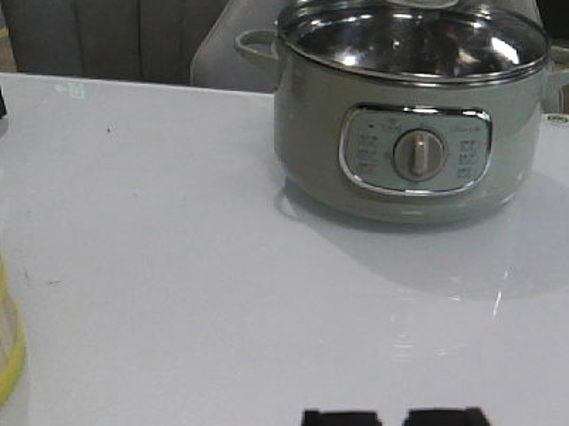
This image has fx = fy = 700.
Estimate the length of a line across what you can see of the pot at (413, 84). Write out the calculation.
True size ≈ 25.4 cm
Edge pixels: (278, 17), (527, 174)
Size in the image = √((527 − 278)² + (174 − 17)²) = 294 px
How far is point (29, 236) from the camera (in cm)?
56.4
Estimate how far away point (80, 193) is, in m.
0.623
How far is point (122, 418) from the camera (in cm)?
41.8
